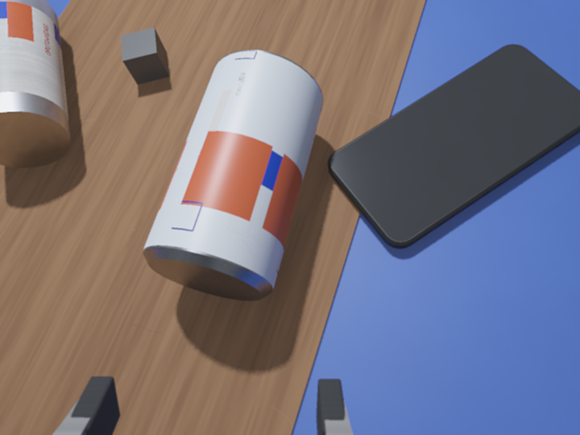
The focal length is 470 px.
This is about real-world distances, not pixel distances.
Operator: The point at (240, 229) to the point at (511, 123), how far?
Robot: Approx. 17.5 cm
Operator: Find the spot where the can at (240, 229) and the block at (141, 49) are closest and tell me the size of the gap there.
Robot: Approx. 6.2 cm
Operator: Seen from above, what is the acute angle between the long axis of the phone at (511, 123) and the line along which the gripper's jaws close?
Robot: Approx. 33°
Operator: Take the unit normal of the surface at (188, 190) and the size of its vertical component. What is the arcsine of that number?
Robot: Approx. 74°
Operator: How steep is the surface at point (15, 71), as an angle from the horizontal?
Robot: Approx. 29°
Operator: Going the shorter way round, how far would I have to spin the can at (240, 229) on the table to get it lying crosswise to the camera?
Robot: Approx. 76°
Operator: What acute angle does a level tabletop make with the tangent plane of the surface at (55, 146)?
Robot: Approx. 90°
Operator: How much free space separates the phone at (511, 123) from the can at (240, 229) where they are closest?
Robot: Approx. 1.5 cm
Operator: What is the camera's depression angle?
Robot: Approx. 64°
